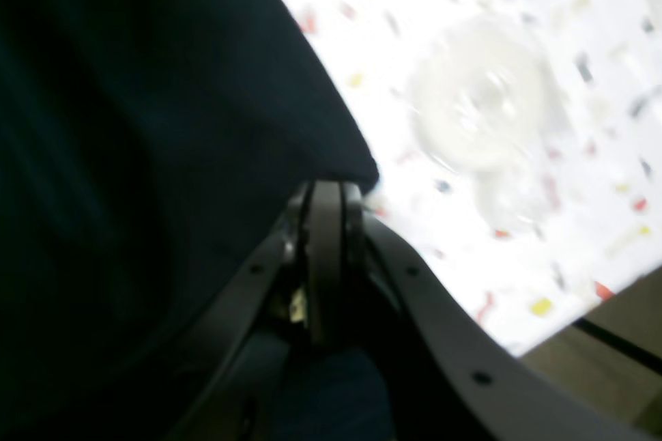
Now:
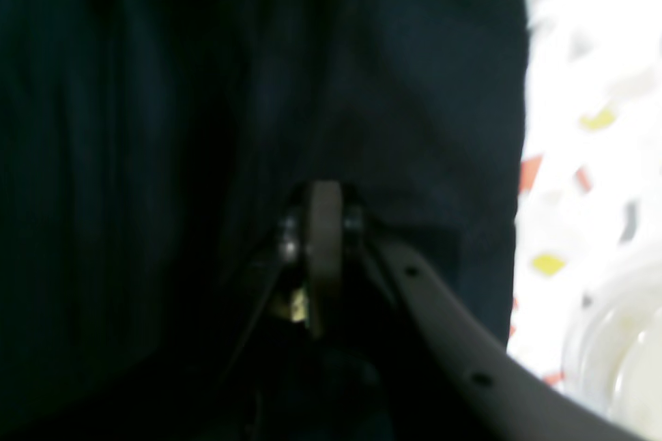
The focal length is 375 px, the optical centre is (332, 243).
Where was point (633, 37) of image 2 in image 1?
out of view
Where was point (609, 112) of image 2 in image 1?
out of view
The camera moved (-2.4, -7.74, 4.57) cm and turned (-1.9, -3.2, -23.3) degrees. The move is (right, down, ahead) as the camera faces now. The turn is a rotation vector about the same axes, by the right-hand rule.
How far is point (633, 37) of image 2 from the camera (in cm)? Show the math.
Same point in image 1: out of view, so can't triangulate
Depth by eye ~ 12.1 cm
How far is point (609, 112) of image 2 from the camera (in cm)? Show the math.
Same point in image 1: out of view, so can't triangulate
Depth by eye ~ 12.6 cm
